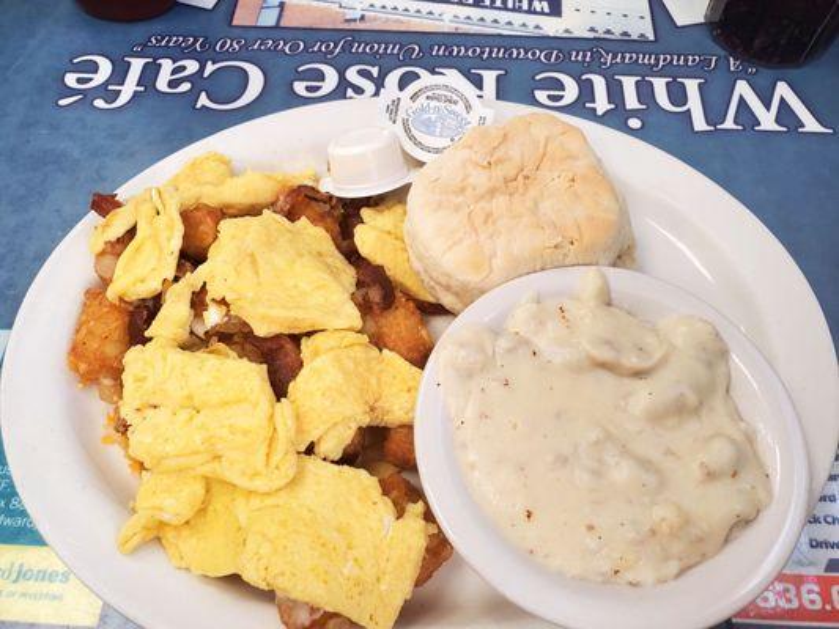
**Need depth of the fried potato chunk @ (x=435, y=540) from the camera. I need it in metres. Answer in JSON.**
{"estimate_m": 0.402}

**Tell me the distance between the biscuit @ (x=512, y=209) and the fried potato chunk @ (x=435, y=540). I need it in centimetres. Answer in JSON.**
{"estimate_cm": 13.0}

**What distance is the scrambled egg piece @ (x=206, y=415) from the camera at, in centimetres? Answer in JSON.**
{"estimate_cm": 40.2}

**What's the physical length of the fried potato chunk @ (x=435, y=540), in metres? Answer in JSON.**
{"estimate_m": 0.038}

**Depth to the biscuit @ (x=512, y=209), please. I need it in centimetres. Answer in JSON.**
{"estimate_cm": 43.9}

